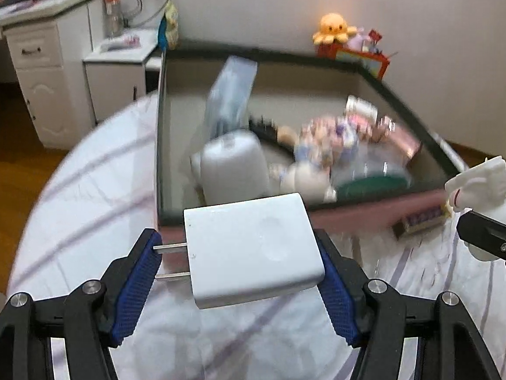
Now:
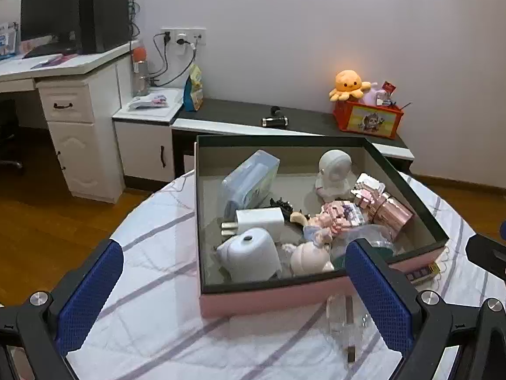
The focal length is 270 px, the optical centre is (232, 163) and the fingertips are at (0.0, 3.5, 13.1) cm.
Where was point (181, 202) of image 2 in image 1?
[142, 121]
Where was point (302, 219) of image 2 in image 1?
[292, 138]
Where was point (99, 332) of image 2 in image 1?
[30, 280]
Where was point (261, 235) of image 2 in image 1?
[245, 139]
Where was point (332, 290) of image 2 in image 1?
[335, 227]
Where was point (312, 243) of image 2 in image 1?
[307, 164]
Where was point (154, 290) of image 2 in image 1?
[103, 228]
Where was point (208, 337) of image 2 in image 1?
[172, 294]
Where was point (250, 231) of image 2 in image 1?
[231, 134]
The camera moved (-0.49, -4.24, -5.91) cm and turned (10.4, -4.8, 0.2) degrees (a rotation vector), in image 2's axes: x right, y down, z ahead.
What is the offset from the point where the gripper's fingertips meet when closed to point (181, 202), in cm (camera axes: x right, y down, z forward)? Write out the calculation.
Same point in image 1: (142, 121)
Lens distortion: small
Corrected for the turn = (142, 121) rotated by (-10.4, 4.8, -0.2) degrees = (167, 171)
Disparity in y = 171 − 202 = -31 px
Pixels from centre = 171 − 163 = 8 px
Depth = (focal length × move down − pixels from centre × move ahead) / disparity = (270 × (-4.24) − 8 × (-5.91)) / (-31) = (-1144.8 − (-47.28)) / (-31) = -1097.52 / (-31) = 35.4 cm
Right of the camera ≈ -6.8 cm
Down from the camera ≈ 5.2 cm
Offset = (right, down, depth) − fingertips = (-6.8, 5.2, 35.4) − (0.0, 3.5, 13.1) = (-6.8, 1.7, 22.3) cm
Between the fingers? no
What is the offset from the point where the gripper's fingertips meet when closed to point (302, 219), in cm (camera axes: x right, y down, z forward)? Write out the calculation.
Same point in image 1: (292, 138)
Lens distortion: too large to triangulate
Estimated depth ≈ 28.6 cm
Right of the camera ≈ 7.8 cm
Down from the camera ≈ 6.2 cm
Offset = (right, down, depth) − fingertips = (7.8, 6.2, 28.6) − (0.0, 3.5, 13.1) = (7.8, 2.7, 15.5) cm
Between the fingers? no
